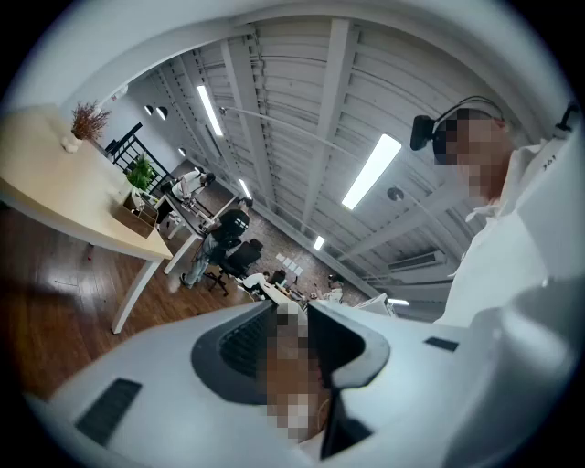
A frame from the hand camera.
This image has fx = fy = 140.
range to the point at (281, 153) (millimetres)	2723
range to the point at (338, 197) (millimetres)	2754
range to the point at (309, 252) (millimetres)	4875
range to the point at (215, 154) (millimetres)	4250
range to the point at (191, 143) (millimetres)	4605
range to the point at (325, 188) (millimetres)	2791
